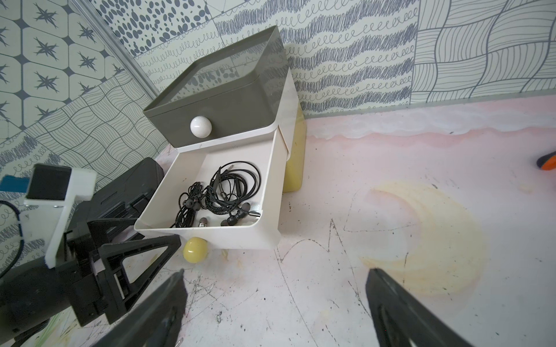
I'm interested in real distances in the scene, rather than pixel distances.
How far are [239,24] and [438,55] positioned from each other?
1.352 feet

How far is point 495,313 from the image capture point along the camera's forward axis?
0.188m

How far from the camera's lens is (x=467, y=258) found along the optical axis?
22.1 centimetres

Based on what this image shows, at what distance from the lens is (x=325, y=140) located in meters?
0.440

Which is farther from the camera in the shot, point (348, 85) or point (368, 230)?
point (348, 85)

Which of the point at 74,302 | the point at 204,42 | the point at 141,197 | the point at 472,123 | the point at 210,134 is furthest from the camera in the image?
the point at 204,42

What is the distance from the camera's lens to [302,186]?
0.376 metres

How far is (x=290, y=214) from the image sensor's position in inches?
13.59

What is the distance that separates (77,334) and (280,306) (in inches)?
15.04

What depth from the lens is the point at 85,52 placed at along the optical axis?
57.4 centimetres

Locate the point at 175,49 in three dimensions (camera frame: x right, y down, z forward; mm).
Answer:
(-292, -327, 570)

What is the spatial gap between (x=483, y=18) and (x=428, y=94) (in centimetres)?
12.8

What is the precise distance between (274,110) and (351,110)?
0.974 ft

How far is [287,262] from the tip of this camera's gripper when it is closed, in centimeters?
21.4

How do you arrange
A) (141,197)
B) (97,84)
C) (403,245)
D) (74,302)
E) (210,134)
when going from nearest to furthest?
(74,302)
(403,245)
(210,134)
(141,197)
(97,84)

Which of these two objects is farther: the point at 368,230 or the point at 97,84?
the point at 97,84

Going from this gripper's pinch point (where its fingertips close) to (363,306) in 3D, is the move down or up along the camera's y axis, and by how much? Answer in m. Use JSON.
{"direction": "down", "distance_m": 0.099}

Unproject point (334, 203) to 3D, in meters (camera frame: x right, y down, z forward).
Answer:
(0.100, 0.053, 0.327)

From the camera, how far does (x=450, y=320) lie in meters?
0.196

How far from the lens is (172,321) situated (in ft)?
0.274

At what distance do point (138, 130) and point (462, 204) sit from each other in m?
0.883

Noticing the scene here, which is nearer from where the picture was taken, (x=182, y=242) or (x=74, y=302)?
(x=74, y=302)

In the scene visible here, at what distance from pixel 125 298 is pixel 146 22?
0.649 m

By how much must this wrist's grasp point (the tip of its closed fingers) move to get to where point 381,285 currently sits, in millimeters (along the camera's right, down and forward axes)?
(45, -4, -11)

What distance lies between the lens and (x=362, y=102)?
0.475 m

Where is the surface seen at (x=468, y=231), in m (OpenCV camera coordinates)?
(0.235, 0.071, 0.237)

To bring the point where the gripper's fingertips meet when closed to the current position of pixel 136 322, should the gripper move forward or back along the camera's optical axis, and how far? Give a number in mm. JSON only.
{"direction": "back", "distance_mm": 30}
